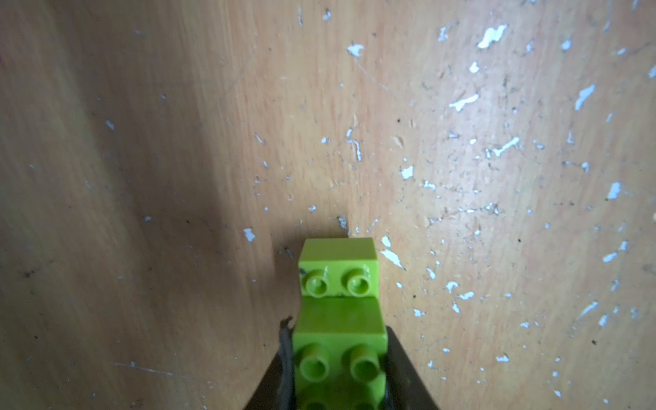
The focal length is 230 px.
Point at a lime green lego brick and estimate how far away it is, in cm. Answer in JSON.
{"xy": [338, 263], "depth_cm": 8.3}
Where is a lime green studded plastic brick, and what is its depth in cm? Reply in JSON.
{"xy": [340, 332], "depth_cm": 7.0}
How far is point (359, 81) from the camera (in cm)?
10.2
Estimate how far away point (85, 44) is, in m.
0.100
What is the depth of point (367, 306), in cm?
8.1
